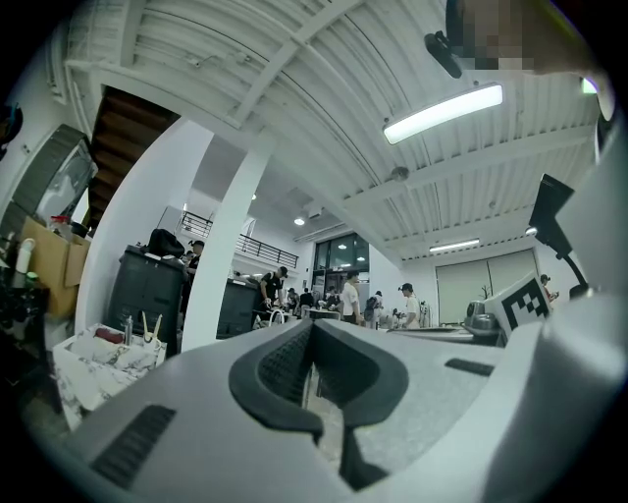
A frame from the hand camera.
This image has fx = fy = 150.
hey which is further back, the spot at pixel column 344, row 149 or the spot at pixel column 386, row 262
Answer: the spot at pixel column 386, row 262
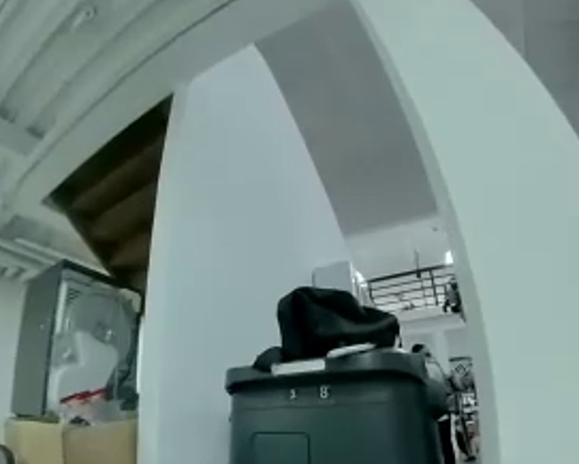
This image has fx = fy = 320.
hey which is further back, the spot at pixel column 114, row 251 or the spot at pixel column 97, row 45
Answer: the spot at pixel column 114, row 251
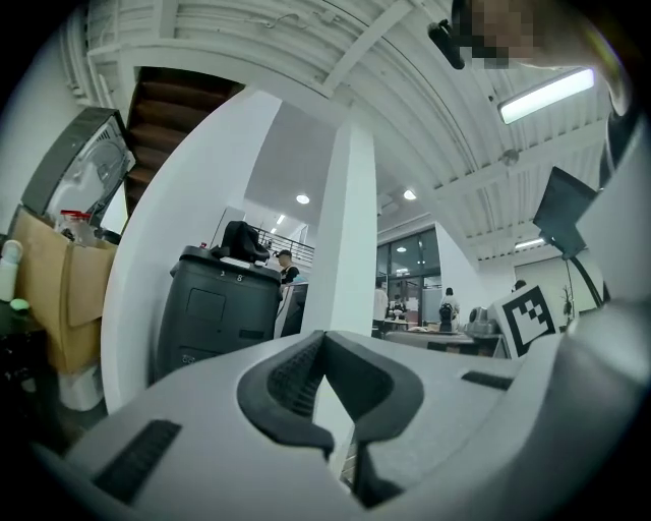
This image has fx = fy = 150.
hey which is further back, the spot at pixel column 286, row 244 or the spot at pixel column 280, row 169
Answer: the spot at pixel column 286, row 244
